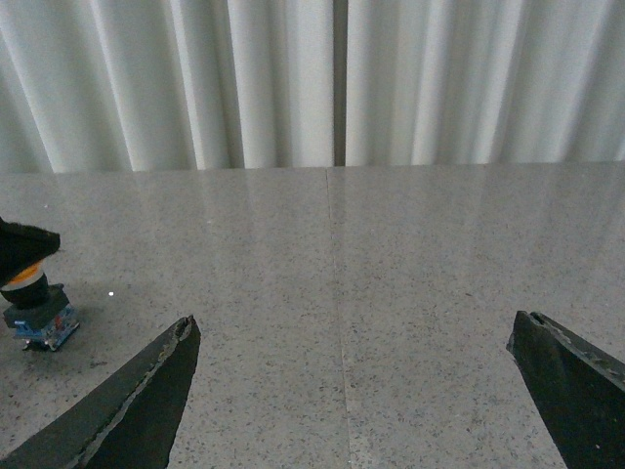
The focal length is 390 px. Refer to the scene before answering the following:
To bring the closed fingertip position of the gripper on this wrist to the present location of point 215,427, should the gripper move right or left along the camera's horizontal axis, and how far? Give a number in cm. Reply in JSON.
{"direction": "left", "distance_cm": 7.1}

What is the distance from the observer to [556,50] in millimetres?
610

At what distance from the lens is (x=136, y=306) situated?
1.162 feet

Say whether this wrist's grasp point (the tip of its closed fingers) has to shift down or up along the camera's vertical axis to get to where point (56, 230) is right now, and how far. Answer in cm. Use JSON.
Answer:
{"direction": "up", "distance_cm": 3.4}

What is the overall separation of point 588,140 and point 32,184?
944mm

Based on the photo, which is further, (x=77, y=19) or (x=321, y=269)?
(x=77, y=19)

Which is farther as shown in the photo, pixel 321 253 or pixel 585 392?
pixel 321 253

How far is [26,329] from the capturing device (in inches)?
11.17

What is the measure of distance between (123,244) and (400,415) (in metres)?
0.357

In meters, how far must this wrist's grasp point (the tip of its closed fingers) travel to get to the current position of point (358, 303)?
0.258

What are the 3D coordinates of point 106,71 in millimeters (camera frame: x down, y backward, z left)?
(-267, -615, 329)

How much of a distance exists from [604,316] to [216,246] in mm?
384

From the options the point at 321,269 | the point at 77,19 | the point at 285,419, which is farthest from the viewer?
the point at 77,19

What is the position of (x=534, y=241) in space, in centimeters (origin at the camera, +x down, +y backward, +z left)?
(0.3, -44.3, -25.4)

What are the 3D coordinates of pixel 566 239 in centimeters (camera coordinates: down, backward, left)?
(0.1, -44.7, -29.4)

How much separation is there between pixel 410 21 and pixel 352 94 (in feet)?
0.444

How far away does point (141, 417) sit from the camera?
73 millimetres

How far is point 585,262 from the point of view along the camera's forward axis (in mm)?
407

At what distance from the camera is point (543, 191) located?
57.0cm

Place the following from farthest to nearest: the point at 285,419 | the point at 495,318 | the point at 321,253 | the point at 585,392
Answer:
the point at 321,253, the point at 495,318, the point at 285,419, the point at 585,392

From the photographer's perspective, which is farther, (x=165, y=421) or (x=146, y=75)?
(x=146, y=75)

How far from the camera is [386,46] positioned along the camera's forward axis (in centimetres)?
60.2

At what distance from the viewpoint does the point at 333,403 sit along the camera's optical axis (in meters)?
0.264

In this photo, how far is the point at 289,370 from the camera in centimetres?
28.8

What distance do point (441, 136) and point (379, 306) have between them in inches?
17.16

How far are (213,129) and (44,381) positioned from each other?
480 mm

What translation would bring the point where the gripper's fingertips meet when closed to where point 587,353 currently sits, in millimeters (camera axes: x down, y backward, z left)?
(1, 21, -49)
